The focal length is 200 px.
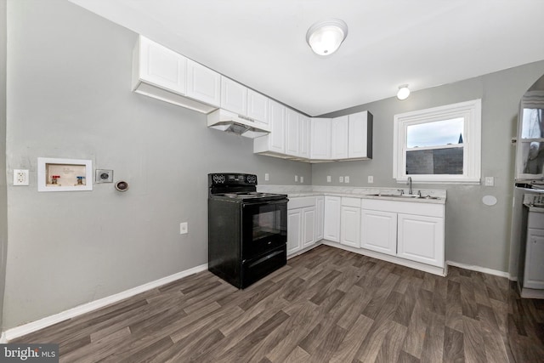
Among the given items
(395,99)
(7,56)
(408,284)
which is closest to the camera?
(7,56)

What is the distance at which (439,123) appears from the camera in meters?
2.83

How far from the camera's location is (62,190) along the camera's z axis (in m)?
1.53

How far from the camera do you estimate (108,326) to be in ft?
4.81

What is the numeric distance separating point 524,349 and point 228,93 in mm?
3192

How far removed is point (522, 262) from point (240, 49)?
124 inches

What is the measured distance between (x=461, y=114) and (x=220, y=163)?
3.27 metres

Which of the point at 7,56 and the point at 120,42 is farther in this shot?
the point at 120,42

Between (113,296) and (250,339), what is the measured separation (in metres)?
1.32

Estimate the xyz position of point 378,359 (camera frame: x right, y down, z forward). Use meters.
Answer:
(0.66, 1.10, 1.22)

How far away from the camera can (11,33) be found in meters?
1.34

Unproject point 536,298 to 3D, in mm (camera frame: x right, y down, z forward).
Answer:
(2034, 901, 1515)

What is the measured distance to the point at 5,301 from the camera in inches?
52.6

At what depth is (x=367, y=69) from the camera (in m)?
2.36

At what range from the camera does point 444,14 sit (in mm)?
1568

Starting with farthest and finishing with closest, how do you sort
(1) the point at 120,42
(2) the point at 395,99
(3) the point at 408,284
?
1. (2) the point at 395,99
2. (3) the point at 408,284
3. (1) the point at 120,42

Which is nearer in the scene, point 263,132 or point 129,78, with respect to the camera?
point 129,78

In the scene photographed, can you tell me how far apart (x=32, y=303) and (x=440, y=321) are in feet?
10.1

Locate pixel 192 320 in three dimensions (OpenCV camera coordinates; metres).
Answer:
(-0.63, 1.09, 1.55)

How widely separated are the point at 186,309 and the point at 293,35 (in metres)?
2.61

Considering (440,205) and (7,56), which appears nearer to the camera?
(7,56)

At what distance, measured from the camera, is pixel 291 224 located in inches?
109

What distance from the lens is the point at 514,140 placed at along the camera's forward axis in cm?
224
